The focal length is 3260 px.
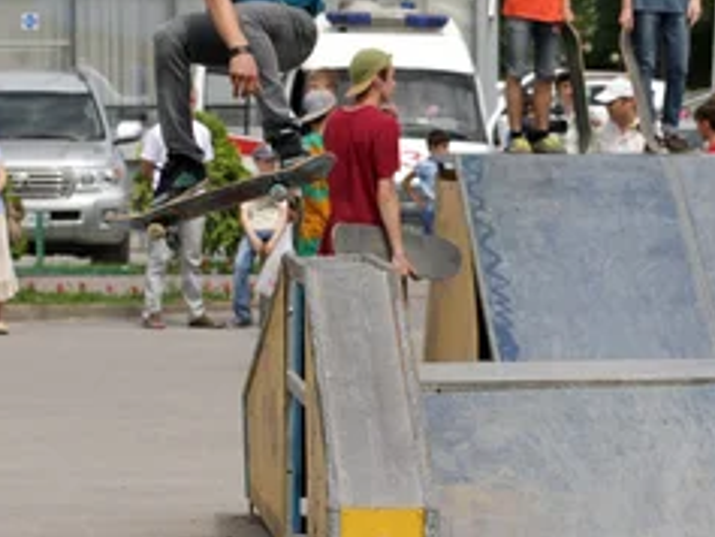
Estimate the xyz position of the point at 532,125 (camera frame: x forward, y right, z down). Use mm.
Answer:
(18309, 984, -807)

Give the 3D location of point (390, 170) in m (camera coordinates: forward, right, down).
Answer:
(16.31, 0.17, -0.49)

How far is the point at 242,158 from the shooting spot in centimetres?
2815

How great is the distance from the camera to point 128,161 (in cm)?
3227

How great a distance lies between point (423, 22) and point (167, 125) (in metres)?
17.1

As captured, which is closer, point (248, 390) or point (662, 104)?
point (248, 390)

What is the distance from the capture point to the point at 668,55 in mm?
18802

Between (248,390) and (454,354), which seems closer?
(248,390)

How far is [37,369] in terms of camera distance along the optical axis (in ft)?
70.3

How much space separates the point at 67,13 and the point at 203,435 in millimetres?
30450

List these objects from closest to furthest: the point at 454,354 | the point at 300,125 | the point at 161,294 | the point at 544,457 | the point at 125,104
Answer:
1. the point at 544,457
2. the point at 300,125
3. the point at 454,354
4. the point at 161,294
5. the point at 125,104

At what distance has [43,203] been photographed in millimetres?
30551

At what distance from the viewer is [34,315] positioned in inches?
1055

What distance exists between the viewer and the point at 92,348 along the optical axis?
2343 cm

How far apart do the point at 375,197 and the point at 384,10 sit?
1405 centimetres

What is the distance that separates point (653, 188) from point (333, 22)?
13.8 m

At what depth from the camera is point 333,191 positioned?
54.6ft

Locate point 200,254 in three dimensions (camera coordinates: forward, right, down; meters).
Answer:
(27.42, -1.31, -0.11)

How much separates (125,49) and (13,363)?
25065mm

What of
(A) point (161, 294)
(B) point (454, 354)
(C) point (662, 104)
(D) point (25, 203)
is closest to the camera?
(B) point (454, 354)

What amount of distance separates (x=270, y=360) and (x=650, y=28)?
6.78 meters

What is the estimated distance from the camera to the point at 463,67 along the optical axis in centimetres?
2887

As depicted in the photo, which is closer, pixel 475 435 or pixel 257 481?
pixel 475 435
